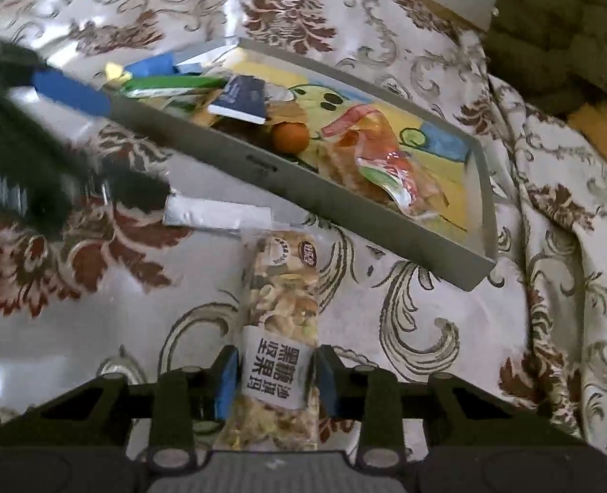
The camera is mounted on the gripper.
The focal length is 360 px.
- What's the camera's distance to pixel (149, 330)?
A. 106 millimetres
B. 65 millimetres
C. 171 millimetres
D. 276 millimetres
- C
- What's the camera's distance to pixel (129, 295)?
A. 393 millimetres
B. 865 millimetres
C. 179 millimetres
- C
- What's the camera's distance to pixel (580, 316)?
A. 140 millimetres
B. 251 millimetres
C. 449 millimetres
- B
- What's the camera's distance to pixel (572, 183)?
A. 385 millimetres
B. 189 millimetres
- A
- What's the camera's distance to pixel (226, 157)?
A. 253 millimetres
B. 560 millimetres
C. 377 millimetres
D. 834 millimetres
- A
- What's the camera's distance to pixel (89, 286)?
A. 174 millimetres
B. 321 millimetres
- A
